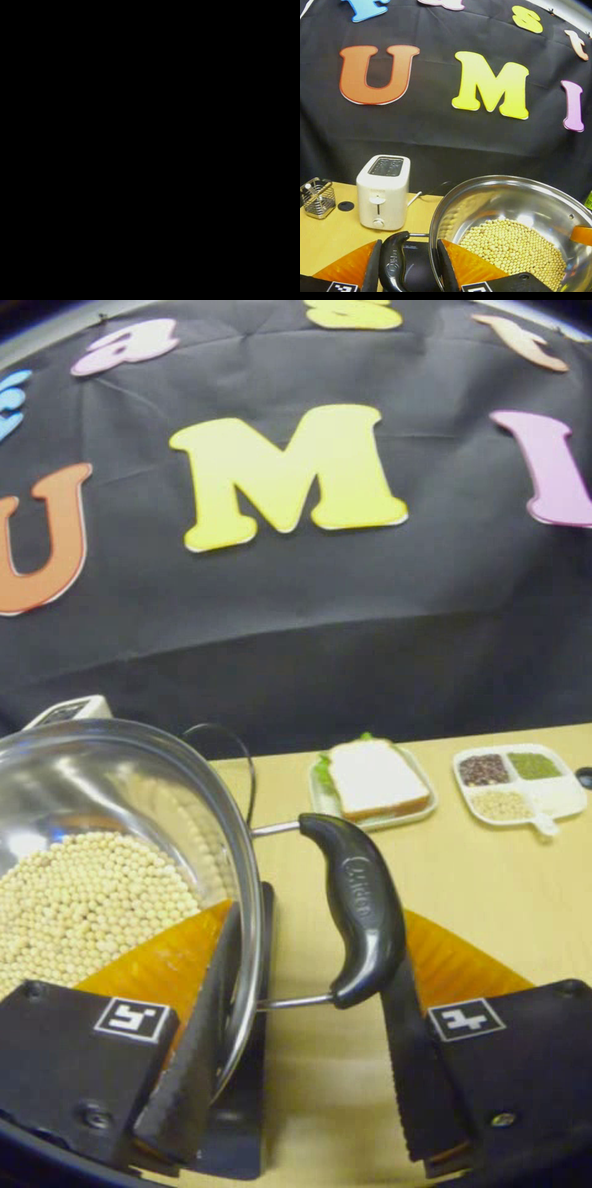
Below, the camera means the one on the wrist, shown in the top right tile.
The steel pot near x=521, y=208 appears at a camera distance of 10.4 inches.
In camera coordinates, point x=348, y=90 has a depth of 23.9 inches.
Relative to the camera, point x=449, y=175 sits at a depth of 29.6 inches.
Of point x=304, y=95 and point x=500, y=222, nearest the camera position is point x=500, y=222.
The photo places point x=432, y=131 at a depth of 27.7 inches.
